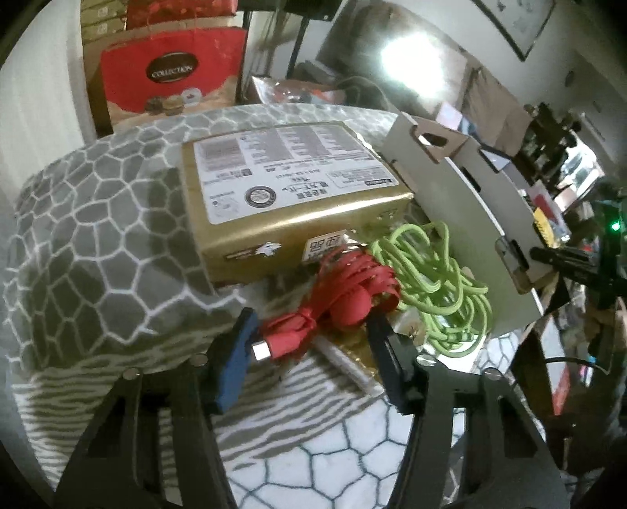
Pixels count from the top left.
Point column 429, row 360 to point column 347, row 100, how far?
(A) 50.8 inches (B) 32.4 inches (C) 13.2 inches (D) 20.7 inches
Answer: (B)
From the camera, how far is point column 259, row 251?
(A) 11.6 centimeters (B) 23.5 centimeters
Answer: (A)
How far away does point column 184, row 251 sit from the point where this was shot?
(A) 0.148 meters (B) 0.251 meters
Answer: (A)
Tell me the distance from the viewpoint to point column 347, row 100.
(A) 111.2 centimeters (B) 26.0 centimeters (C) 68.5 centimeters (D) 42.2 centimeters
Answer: (C)
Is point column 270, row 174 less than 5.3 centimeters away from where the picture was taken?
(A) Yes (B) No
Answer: (B)
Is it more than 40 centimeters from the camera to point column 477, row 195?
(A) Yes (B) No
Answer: (B)
